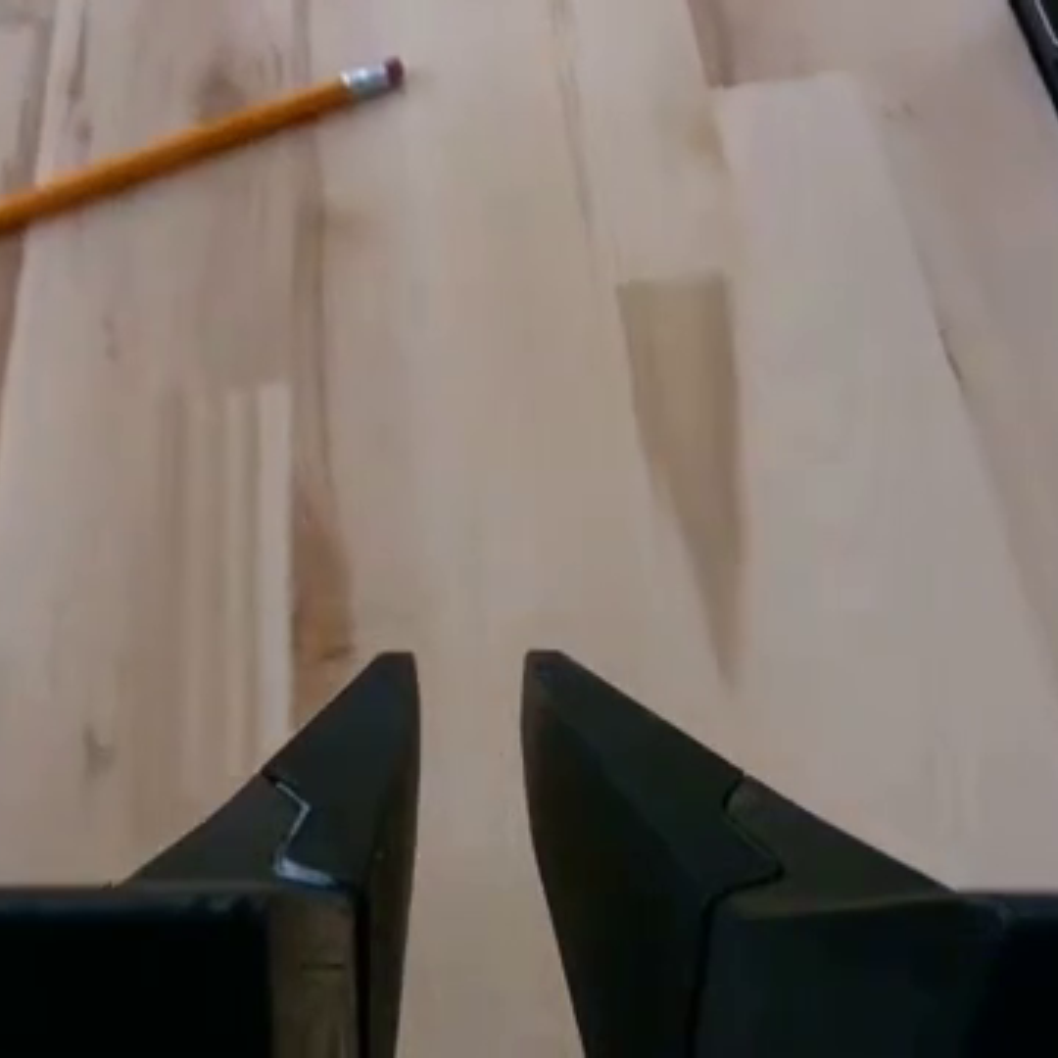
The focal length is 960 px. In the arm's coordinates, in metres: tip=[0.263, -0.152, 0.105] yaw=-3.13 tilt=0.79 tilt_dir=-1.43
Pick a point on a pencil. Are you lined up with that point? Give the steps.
Pencil: pixel (365, 83)
Going straight down, the gripper lands at: (517, 845)
Error right in the picture ≈ -0.036 m
Error up in the picture ≈ 0.240 m
Picture right, in the arm's axes = (cos(yaw), sin(yaw)) = (cos(-3.13), sin(-3.13)) = (-1.000, -0.012)
Picture up, in the arm's axes = (-sin(yaw), cos(yaw)) = (0.012, -1.000)
Move = error right * picture right + error up * picture up = -0.036 * (-1.000, -0.012) + 0.240 * (0.012, -1.000) = (0.039, -0.240) m
Goal = tip + move = (0.263, -0.152) + (0.039, -0.240) = (0.302, -0.392) m
Length of the move = sqrt(0.039^2 + (-0.240)^2) = 0.243 m
Lined up (within 0.02 m)? 0.243 >= 0.02, so no
